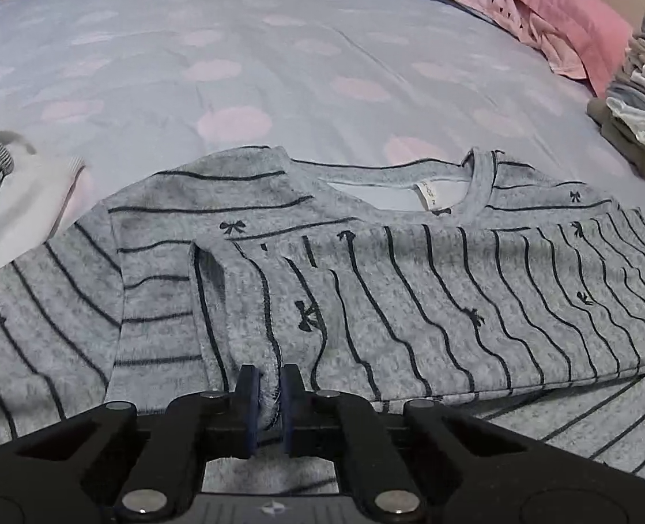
The segment joining the pink pillow at x=552, y=8 and the white garment at x=21, y=210 has a length of 105.4 cm.
The segment joining the bed at x=212, y=50 and the spot at x=610, y=63 has a length of 75.2 cm.
The segment joining the spot at x=314, y=290 and the spot at x=265, y=34 has a length of 51.4 cm.
